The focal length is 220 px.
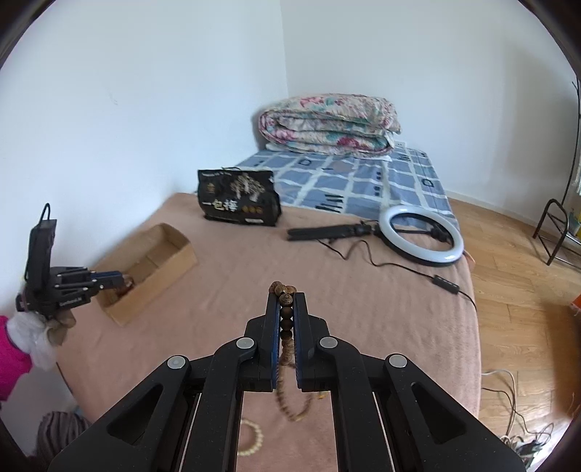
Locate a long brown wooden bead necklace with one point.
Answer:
(286, 327)

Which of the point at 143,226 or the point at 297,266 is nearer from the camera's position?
the point at 297,266

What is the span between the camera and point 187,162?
799 millimetres

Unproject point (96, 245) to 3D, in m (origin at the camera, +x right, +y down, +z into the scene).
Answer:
(-0.588, 0.016, 0.511)

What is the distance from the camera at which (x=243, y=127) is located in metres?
1.063

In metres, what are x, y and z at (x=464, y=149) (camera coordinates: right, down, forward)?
(1.219, -0.622, 1.058)

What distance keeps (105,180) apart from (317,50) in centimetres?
145.6

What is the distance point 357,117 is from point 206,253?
34.81 inches

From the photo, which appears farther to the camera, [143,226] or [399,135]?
[399,135]

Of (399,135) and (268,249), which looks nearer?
(268,249)

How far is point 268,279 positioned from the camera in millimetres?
444

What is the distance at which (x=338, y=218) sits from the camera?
1.951ft

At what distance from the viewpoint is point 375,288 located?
0.403 metres

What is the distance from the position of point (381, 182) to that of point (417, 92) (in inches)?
34.19

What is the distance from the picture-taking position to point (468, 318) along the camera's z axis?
0.308 m

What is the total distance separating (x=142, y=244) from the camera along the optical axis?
50.8cm

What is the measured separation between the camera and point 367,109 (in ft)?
2.798

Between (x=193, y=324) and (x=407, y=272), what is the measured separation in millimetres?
442
